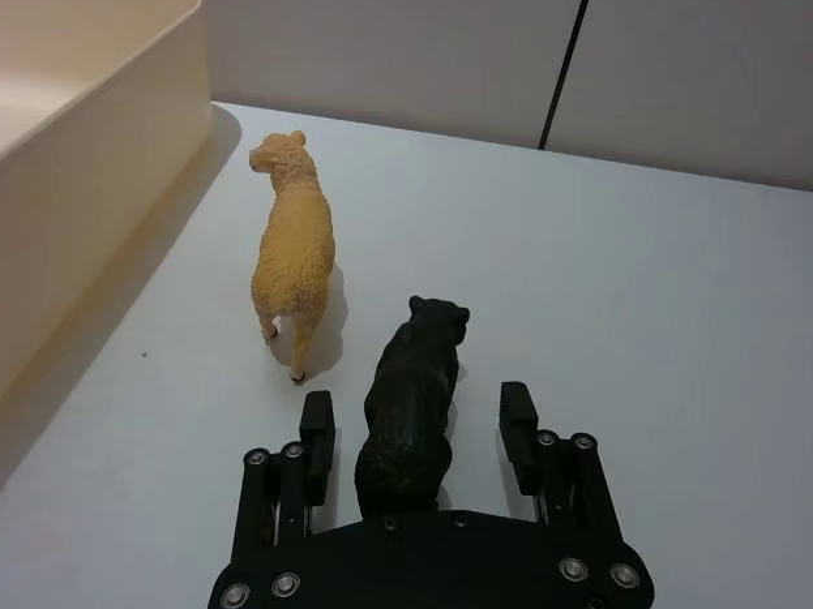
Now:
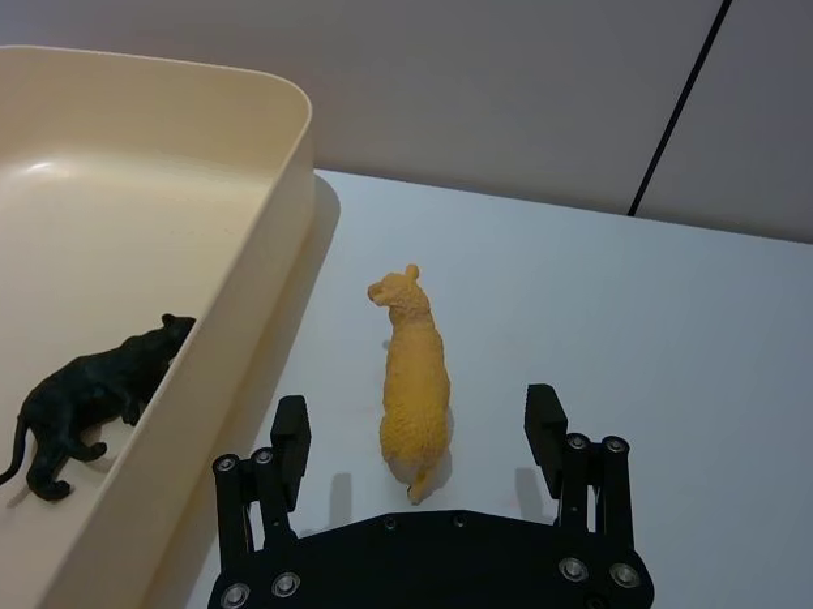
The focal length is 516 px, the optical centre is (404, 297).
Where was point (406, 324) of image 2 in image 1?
[288, 183]
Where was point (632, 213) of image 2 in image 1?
[541, 147]
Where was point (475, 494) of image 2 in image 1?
[368, 380]
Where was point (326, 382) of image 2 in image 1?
[207, 277]
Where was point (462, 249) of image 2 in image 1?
[368, 171]
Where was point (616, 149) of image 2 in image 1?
[520, 77]
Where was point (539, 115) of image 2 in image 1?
[443, 39]
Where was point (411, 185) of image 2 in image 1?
[319, 120]
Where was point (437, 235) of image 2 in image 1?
[343, 159]
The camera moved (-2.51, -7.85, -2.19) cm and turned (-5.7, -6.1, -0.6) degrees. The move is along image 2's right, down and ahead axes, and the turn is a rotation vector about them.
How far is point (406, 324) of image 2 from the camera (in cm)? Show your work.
In image 1: (288, 183)
Lens distortion: small
Corrected for the turn = (288, 183) rotated by (5.7, 6.1, 0.6) degrees = (344, 129)
Shift in y = 129 - 324 = -195 px
Pixels from centre = 129 - 297 = -168 px
Depth = (focal length * move down - pixels from centre * move ahead) / shift = (516 * (-7.85) - (-168) * (-2.19)) / (-195) = (-4050.6 - 367.92) / (-195) = -4418.52 / (-195) = 22.7 cm
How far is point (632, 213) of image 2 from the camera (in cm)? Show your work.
In image 1: (541, 147)
Lens distortion: small
Corrected for the turn = (541, 147) rotated by (5.7, 6.1, 0.6) degrees = (610, 85)
Shift in y = 85 - 213 = -128 px
Pixels from centre = 85 - 297 = -212 px
Depth = (focal length * move down - pixels from centre * move ahead) / shift = (516 * (-7.85) - (-212) * (-2.19)) / (-128) = (-4050.6 - 464.28) / (-128) = -4514.88 / (-128) = 35.3 cm
